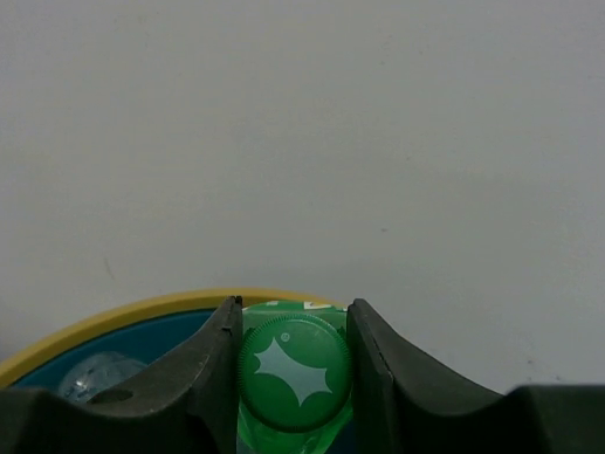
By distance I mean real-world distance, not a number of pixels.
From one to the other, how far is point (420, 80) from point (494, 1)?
5.6cm

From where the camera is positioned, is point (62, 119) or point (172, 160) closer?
point (172, 160)

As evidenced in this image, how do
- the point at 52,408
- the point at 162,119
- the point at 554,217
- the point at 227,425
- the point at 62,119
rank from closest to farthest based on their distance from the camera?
1. the point at 52,408
2. the point at 227,425
3. the point at 554,217
4. the point at 162,119
5. the point at 62,119

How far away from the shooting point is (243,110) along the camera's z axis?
1.160 feet

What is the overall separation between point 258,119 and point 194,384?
29.1 cm

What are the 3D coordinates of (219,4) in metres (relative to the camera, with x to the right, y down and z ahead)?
(-0.059, -0.159, 0.333)

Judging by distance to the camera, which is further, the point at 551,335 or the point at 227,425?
the point at 551,335

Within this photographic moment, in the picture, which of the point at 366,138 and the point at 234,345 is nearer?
the point at 234,345

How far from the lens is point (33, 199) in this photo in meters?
0.53

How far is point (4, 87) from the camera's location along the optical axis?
1.607 ft

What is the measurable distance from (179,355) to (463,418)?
69mm

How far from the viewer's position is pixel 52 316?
0.60 m

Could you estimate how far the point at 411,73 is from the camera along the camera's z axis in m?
0.29

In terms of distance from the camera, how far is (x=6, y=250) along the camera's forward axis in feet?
1.98

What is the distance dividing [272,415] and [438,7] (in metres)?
0.24

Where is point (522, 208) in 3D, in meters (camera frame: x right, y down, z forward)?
(0.135, -0.011, 0.280)

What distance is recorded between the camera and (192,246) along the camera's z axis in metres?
0.43

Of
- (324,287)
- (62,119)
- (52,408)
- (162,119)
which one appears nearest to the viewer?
(52,408)

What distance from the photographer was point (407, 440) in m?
0.07

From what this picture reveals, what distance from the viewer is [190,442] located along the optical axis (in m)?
0.07

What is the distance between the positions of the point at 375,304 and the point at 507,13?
0.692 feet

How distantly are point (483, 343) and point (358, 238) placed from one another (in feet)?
0.38

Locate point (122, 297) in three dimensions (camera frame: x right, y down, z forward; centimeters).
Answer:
(-20.1, 7.9, 51.0)
